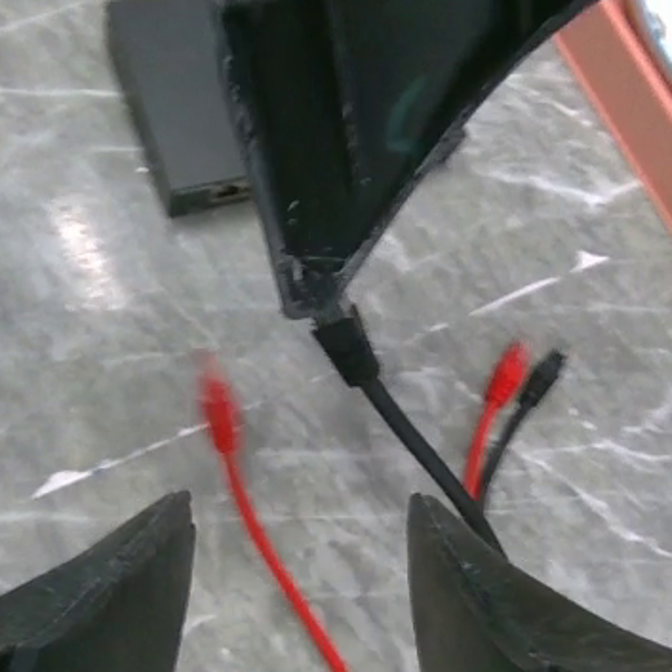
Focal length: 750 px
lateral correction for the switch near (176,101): left
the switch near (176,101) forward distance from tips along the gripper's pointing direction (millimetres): 248
